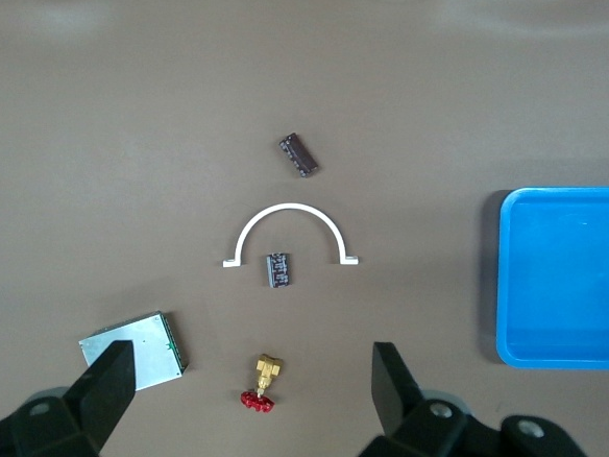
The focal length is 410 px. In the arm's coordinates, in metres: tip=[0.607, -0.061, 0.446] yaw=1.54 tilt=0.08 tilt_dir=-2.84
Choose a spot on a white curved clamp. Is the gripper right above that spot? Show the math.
White curved clamp: at (345, 259)
Where the gripper would land: (280, 247)
Offset right in the image ≈ 0.095 m
Offset up in the image ≈ -0.015 m
Image right, in the arm's axes = (cos(yaw), sin(yaw)) = (cos(1.54), sin(1.54)) = (0.031, 1.000)
Image up, in the arm's axes = (-sin(yaw), cos(yaw)) = (-1.000, 0.031)
Move = offset right × image right + offset up × image up = 0.095 × (0.031, 1.000) + (-0.015) × (-1.000, 0.031) = (0.018, 0.095) m
Goal = tip + move = (0.607, -0.061) + (0.018, 0.095) = (0.625, 0.034) m
Distance to move = √(0.018² + 0.095²) = 0.097 m
Lined up (within 0.02 m)? 0.097 ≥ 0.02, so no
